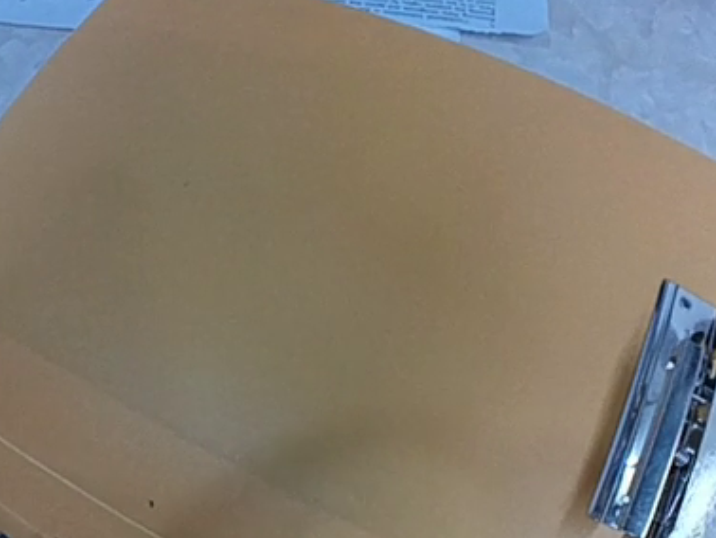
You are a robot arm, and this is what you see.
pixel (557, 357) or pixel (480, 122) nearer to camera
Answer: pixel (557, 357)
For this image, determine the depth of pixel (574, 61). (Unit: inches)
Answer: 11.5
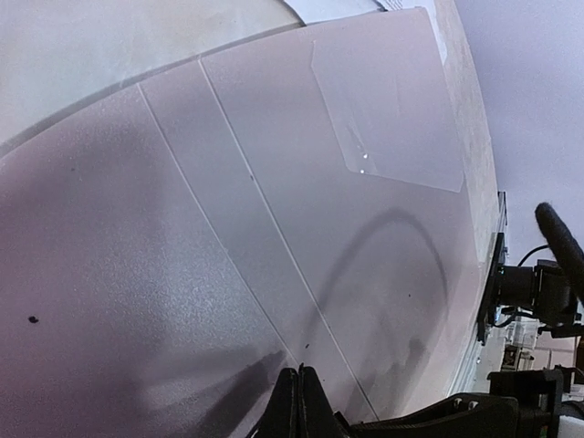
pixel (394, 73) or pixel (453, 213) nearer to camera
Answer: pixel (394, 73)
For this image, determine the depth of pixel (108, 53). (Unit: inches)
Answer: 2.4
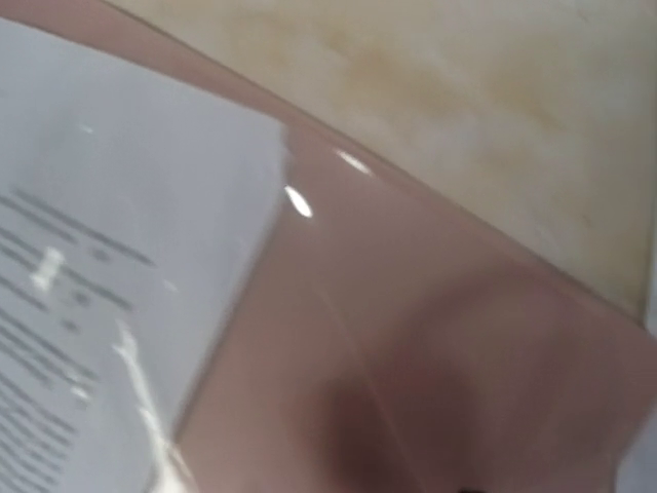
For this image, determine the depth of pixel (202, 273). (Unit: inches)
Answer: 5.4
